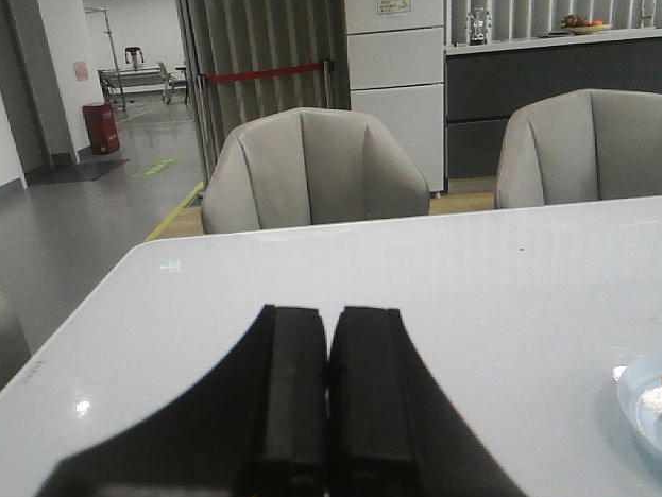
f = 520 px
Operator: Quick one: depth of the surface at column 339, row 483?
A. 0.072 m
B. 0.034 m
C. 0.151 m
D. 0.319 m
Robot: A
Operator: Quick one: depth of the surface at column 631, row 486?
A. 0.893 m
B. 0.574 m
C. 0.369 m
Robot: C
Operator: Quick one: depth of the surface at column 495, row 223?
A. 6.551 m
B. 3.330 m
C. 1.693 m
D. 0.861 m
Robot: D
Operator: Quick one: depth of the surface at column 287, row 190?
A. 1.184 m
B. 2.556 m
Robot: A
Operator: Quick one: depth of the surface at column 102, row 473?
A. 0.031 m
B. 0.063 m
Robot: B
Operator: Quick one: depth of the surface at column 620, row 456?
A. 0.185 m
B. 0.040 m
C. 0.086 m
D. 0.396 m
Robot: D
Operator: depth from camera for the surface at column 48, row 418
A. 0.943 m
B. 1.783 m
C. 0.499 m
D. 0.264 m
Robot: C
